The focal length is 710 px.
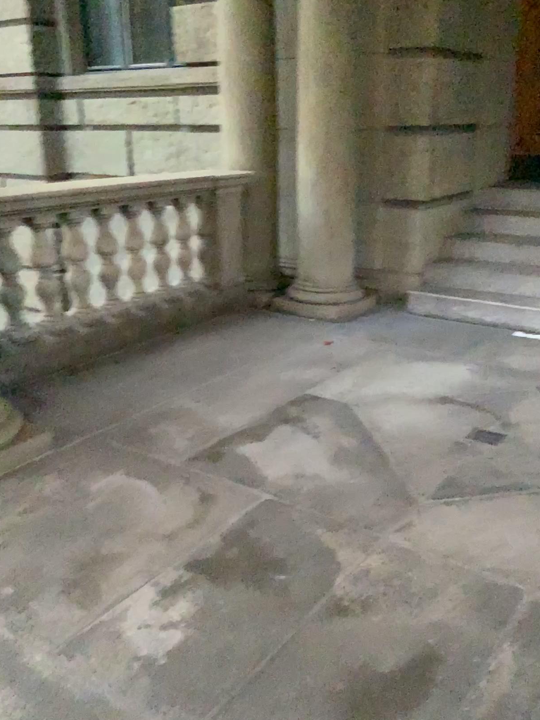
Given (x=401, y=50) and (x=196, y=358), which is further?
(x=401, y=50)

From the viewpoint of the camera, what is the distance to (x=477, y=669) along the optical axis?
1.84m

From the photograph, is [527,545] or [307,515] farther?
[307,515]

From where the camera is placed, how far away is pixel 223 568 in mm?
2293

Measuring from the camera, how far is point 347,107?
189 inches

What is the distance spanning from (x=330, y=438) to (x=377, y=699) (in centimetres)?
155

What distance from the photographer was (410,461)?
299cm

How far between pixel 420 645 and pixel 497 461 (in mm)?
1227

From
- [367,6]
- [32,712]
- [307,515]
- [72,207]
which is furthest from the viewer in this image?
[367,6]

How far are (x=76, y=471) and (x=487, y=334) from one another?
284 centimetres

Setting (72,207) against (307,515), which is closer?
(307,515)

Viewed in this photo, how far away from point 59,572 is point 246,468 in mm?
914

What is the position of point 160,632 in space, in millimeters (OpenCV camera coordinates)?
(-310, 768, 2010)

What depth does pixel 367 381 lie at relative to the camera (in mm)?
3882

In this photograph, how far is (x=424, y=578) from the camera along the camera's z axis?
2.22 m

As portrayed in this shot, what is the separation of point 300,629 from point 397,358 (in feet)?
8.00

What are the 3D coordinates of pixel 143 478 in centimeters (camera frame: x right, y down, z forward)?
(-51, 48, 288)

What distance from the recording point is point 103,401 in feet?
11.9

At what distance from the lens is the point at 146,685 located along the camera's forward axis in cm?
182

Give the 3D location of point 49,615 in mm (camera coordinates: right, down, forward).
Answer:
(-645, 749, 2097)

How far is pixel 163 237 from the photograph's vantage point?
478 centimetres

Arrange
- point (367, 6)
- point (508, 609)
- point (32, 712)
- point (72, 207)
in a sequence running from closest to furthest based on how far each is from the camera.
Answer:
point (32, 712), point (508, 609), point (72, 207), point (367, 6)

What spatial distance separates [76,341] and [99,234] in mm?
671
